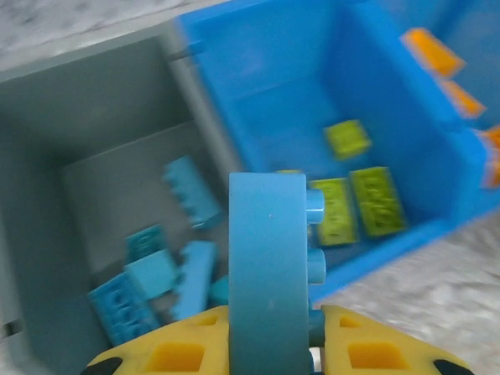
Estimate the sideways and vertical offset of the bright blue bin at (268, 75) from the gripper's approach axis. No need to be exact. left 1 cm, up 4 cm
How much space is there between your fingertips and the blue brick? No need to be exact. 3 cm
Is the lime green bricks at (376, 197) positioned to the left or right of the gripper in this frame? right
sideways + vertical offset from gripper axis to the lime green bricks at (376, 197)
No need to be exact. right 9 cm, down 6 cm
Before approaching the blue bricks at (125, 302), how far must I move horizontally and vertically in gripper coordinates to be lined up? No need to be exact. left 12 cm, down 11 cm
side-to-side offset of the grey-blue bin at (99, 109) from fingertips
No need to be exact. left 15 cm
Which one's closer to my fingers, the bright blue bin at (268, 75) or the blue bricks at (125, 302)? the blue bricks
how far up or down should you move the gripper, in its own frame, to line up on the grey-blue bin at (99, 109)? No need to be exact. up 2 cm
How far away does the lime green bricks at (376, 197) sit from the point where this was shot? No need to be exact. 31 cm
